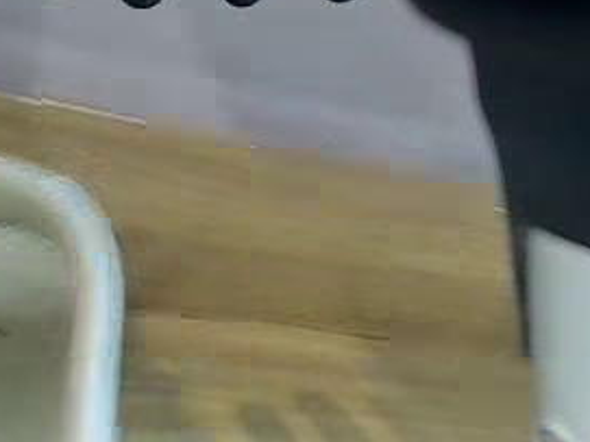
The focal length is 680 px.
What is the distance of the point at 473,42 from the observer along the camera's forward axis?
0.065m

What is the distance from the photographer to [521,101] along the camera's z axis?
0.066 m

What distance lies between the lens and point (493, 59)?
0.214ft

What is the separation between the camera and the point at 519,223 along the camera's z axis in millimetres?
77

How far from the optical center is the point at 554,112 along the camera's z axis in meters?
0.065

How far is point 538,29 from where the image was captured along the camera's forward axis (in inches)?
2.35

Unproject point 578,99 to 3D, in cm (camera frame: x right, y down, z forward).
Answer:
(2.4, -1.0, 6.3)

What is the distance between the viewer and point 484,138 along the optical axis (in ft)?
1.474

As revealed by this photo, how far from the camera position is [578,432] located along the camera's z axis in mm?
84

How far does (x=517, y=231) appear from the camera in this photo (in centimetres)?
7.8
